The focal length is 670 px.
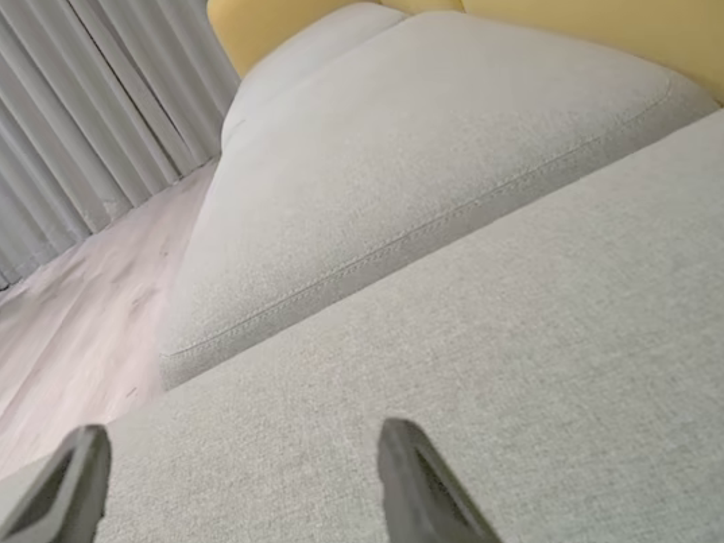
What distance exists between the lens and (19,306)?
120.65 inches

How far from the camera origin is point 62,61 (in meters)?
3.45

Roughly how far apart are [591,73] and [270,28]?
2303 millimetres

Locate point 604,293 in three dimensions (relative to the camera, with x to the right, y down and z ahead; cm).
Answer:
(10.2, 1.1, 30.9)

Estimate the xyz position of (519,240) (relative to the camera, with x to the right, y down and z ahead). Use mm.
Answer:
(87, -15, 406)

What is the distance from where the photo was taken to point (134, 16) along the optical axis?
3.43 meters

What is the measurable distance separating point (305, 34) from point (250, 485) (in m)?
2.31

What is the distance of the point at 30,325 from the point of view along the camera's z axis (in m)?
2.65

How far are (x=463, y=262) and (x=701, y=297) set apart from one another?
5.99 inches

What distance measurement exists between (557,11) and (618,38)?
0.18m

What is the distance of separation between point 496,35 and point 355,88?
0.708 ft

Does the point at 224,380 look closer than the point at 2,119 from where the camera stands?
Yes

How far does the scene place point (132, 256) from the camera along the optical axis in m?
2.72

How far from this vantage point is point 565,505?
216 millimetres

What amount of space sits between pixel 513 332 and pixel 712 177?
0.13 m

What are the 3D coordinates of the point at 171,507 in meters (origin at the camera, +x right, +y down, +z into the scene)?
(-0.092, 0.115, 0.305)

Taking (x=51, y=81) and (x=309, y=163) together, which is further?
(x=51, y=81)

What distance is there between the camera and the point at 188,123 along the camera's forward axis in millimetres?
3635

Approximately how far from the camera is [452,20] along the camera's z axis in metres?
1.27

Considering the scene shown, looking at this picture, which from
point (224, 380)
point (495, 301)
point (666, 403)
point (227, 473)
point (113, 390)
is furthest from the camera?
point (113, 390)

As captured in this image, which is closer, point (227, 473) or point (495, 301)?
point (227, 473)

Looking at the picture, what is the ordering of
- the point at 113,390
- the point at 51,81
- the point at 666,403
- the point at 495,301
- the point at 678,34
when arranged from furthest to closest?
the point at 51,81 > the point at 113,390 > the point at 678,34 > the point at 495,301 > the point at 666,403

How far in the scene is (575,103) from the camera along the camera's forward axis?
639mm
